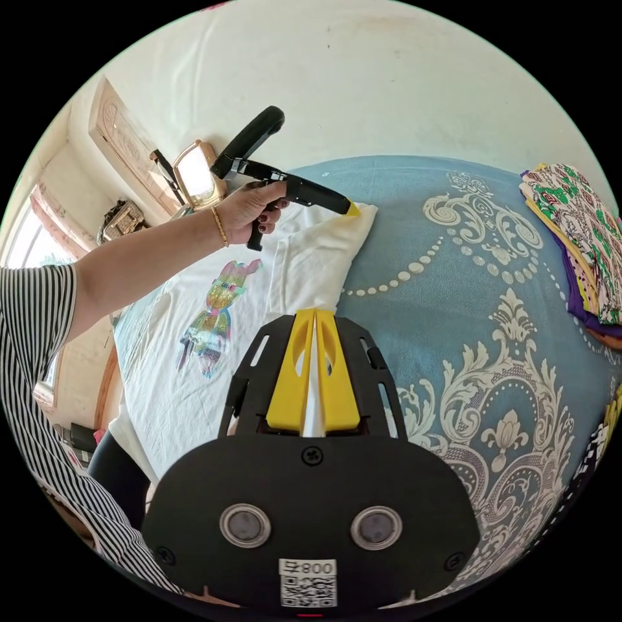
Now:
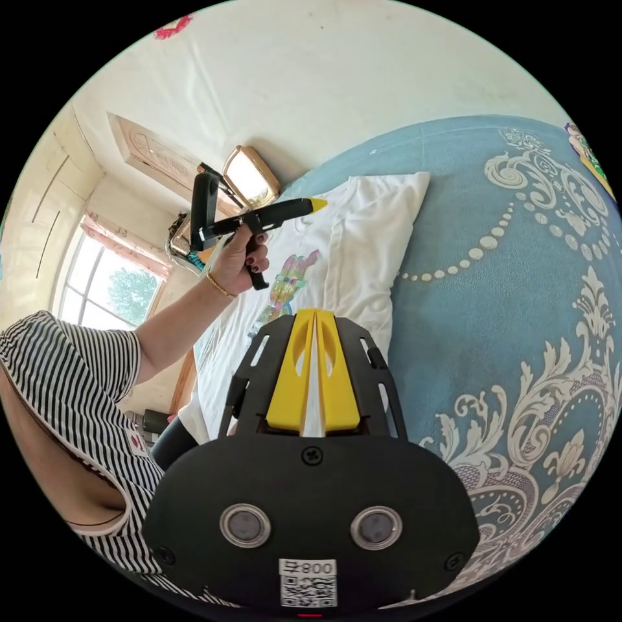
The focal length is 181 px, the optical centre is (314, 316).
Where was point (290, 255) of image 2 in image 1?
[230, 261]
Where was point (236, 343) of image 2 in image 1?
[166, 349]
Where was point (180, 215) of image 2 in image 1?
[119, 202]
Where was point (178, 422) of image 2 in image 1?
[110, 436]
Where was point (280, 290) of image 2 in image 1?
[217, 295]
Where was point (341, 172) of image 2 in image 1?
hidden
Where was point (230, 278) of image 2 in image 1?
moved
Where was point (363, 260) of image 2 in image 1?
[304, 274]
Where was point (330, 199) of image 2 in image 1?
hidden
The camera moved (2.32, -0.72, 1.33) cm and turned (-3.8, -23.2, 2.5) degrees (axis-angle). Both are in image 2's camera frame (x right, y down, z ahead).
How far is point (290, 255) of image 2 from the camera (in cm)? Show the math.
Same point in image 1: (230, 261)
Lens distortion: too large to triangulate
Depth: about 45.6 cm
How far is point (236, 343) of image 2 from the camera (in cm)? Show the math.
Same point in image 1: (166, 349)
Lens distortion: too large to triangulate
Depth: about 47.2 cm
